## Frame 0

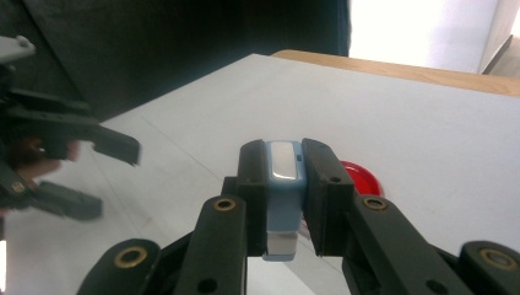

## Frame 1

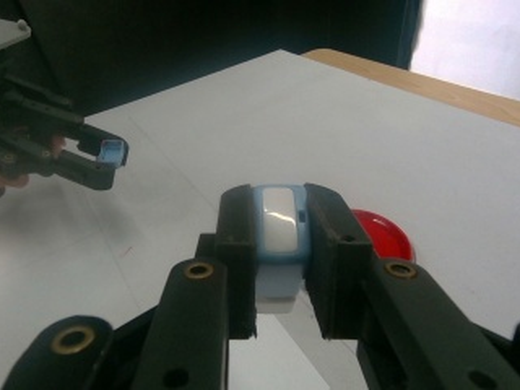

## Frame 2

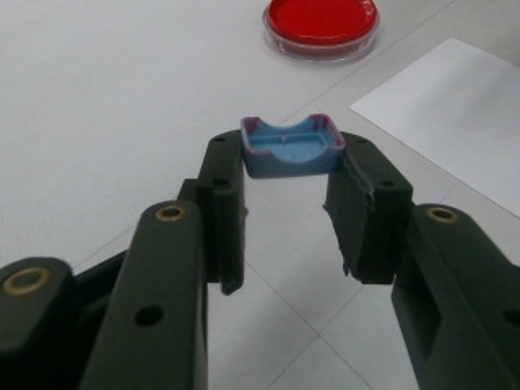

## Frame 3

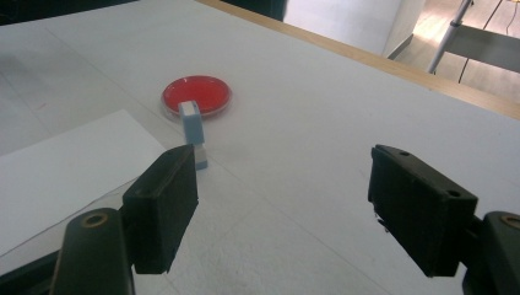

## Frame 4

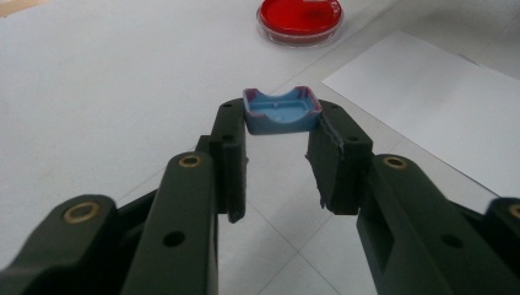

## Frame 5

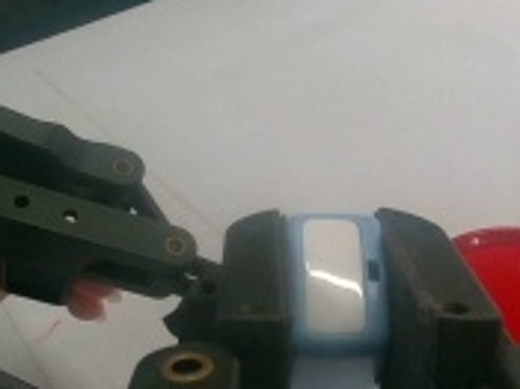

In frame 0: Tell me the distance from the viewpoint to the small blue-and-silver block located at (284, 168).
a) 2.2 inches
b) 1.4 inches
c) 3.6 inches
c
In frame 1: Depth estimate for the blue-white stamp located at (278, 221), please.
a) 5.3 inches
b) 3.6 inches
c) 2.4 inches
b
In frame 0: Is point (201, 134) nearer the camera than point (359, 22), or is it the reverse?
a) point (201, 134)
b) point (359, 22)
a
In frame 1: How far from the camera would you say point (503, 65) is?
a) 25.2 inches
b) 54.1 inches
b
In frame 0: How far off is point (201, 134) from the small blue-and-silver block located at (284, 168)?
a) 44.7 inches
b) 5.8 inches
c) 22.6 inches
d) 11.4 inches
d
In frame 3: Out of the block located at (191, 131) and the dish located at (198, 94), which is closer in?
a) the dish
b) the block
b
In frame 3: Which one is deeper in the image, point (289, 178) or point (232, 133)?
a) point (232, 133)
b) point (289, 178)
a
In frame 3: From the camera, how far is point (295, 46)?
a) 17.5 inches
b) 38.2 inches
a
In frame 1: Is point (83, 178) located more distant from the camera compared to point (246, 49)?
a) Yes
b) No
b
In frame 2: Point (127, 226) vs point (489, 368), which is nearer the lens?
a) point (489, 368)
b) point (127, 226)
a
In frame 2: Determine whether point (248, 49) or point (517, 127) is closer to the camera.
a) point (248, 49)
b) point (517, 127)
b
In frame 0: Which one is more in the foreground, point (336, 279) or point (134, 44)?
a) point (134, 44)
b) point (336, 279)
b
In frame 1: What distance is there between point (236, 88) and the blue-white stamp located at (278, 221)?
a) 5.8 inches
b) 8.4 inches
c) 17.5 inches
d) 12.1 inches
c
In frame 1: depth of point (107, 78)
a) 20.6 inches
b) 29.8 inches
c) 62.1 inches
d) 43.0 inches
d
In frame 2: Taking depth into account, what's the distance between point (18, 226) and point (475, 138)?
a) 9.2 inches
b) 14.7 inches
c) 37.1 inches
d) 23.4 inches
a
